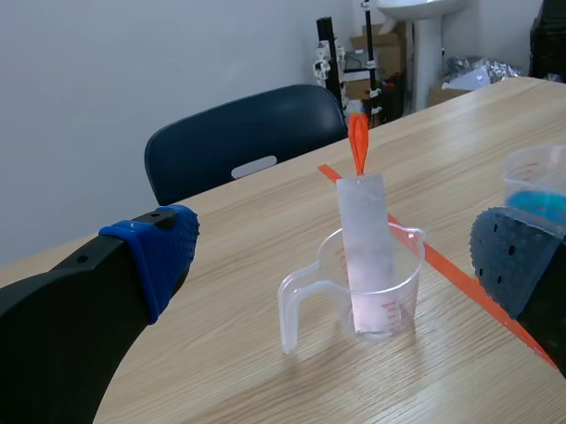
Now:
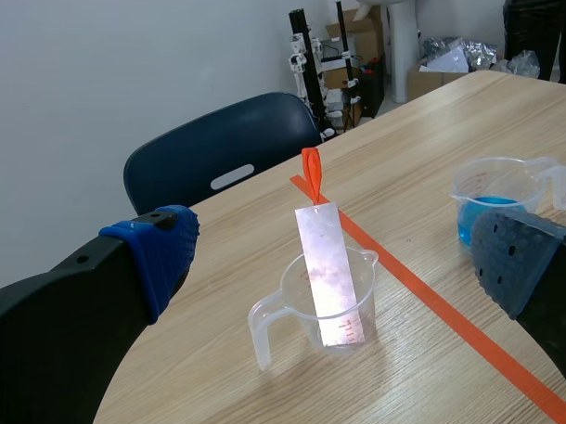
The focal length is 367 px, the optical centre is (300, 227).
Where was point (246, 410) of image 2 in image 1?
[267, 395]
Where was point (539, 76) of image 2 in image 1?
hidden
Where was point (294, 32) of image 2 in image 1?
[320, 38]
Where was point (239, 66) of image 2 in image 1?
[264, 67]
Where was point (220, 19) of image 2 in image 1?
[249, 18]
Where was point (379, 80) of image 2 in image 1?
[400, 95]
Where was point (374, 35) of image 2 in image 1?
[398, 50]
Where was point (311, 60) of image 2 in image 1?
[334, 69]
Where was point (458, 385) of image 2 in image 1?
[510, 383]
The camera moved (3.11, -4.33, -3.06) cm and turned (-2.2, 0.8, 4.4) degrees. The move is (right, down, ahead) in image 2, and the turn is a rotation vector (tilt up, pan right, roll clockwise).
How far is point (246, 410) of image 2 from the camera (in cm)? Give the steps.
Match in image 1: (267, 395)
Lens distortion: small
Without the rotation = (267, 395) rotated by (2.2, -0.8, -4.4) degrees = (275, 381)
Disparity in x = 275 − 246 = 29 px
Pixels from centre = 275 − 300 = -25 px
Depth = (focal length × move right − pixels from centre × move ahead) ÷ disparity = (367 × 3.11 − (-25) × (-3.06)) ÷ 29 = (1141.37 − 76.5) ÷ 29 = 1064.87 ÷ 29 = 36.7 cm
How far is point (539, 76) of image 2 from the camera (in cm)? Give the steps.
Match in image 1: hidden, so can't triangulate
Depth by eye ≈ 208.3 cm
